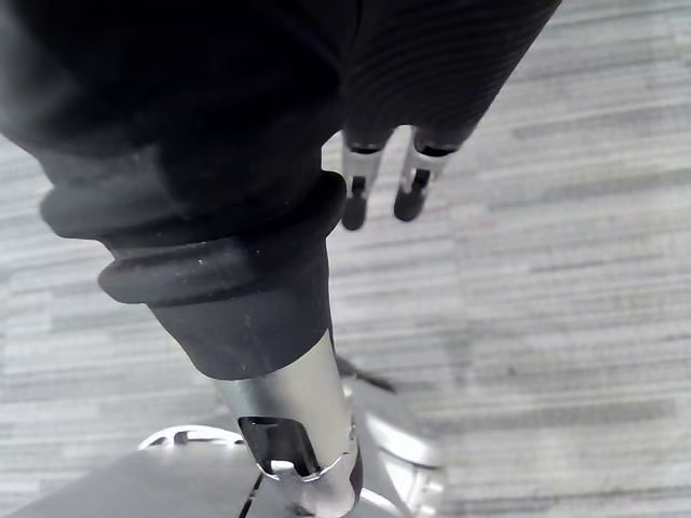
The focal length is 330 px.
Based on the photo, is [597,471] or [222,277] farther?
[597,471]

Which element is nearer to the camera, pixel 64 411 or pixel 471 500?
pixel 471 500

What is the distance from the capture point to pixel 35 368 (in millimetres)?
639

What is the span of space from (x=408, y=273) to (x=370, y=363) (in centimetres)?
16.8

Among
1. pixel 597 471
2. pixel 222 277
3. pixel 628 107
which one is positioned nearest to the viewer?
pixel 222 277

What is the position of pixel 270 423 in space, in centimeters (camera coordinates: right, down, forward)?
(-1.8, 4.1, 8.7)

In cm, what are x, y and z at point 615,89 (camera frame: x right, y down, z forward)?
(53.0, -34.7, 60.8)

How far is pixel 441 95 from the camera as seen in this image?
115 millimetres

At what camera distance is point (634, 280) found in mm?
539

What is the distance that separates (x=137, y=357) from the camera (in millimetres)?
612

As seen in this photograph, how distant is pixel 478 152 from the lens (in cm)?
61.0

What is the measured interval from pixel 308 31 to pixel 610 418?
2.254ft

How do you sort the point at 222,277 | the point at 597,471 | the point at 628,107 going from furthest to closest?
the point at 628,107 > the point at 597,471 > the point at 222,277

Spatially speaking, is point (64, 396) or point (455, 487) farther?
point (64, 396)

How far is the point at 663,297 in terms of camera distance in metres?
0.526

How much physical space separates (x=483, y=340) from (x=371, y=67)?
1.774ft

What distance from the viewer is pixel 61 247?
0.695 meters

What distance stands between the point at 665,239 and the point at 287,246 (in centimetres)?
73.6

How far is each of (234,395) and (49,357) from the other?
2.593 feet

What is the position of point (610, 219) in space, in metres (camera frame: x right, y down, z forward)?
(0.476, -0.091, 0.564)

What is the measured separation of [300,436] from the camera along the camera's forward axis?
0.307ft

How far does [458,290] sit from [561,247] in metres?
0.195

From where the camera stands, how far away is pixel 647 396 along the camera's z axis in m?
0.504
